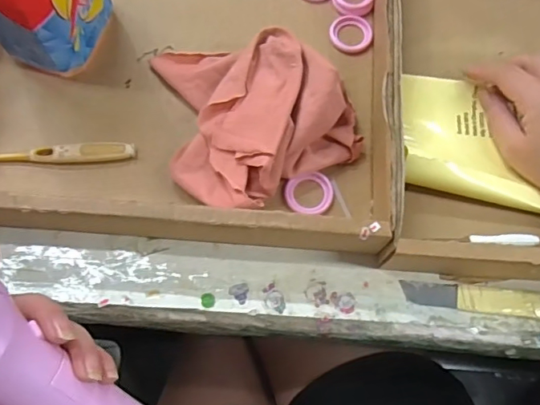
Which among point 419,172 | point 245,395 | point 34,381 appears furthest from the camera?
point 245,395

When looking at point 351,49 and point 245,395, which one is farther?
point 245,395

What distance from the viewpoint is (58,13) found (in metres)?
0.37

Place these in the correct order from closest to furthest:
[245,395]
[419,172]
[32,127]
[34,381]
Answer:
[34,381]
[419,172]
[32,127]
[245,395]

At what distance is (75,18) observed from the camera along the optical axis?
39.6cm

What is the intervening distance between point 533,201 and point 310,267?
0.585 ft

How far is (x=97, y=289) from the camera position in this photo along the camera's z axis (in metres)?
0.38

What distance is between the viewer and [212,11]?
0.47m

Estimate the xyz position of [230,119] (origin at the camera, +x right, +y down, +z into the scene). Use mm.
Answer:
(-30, -64, 390)

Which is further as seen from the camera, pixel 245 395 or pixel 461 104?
pixel 245 395

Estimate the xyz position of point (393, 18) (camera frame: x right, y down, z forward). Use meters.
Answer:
(0.098, -0.146, 0.404)

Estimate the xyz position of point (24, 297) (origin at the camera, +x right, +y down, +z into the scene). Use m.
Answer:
(-0.124, 0.048, 0.261)

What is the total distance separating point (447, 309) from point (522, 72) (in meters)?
0.19

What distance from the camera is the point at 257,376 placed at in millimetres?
589

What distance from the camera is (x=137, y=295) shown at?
0.38 meters

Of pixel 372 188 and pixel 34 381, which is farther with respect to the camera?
pixel 372 188

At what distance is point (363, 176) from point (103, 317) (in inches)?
8.86

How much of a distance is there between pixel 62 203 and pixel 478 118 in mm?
333

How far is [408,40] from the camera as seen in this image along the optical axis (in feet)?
1.50

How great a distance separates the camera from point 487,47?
44.6 cm

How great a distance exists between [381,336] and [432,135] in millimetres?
164

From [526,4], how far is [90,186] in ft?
1.37

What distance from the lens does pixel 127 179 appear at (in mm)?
403
